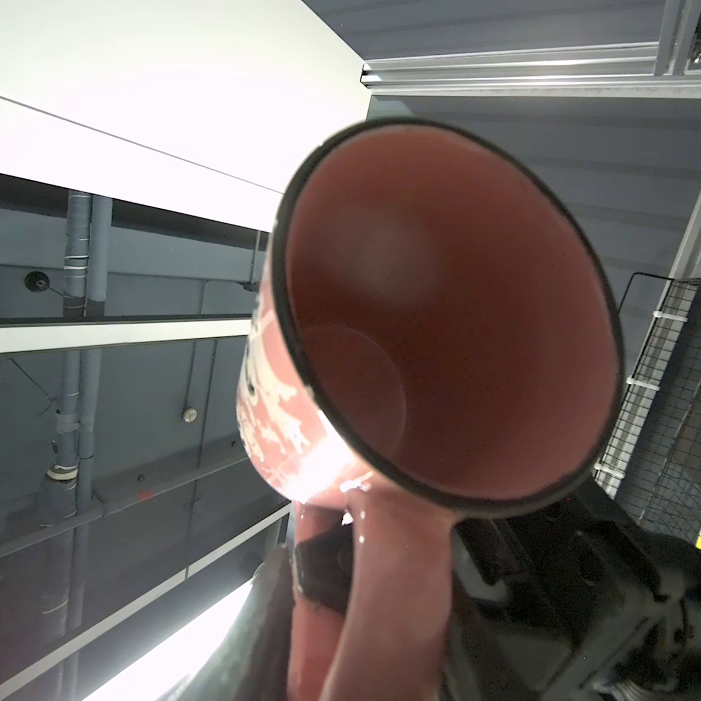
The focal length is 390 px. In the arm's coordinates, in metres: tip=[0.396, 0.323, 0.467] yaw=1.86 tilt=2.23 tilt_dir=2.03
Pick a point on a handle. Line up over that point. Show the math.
Handle: at (388, 660)
Spot straight below the gripper: (353, 566)
Offset right in the image ≈ -0.013 m, ignoring height (the point only appears right of the landing spot because of the viewpoint)
Offset up in the image ≈ -0.014 m
Image right, in the arm's axes = (cos(yaw), sin(yaw)) = (cos(1.86), sin(1.86)) = (-0.285, 0.958)
Image up, in the arm's axes = (-sin(yaw), cos(yaw)) = (-0.958, -0.285)
Move = offset right * image right + offset up * image up = -0.013 * (-0.285, 0.958) + (-0.014) * (-0.958, -0.285) = (0.017, -0.008) m
Goal = tip + move = (0.396, 0.323) + (0.017, -0.008) = (0.413, 0.315) m
Length of the move = sqrt(0.017^2 + (-0.008)^2) = 0.019 m
Already lined up (within 0.02 m)? 0.019 < 0.02, so yes
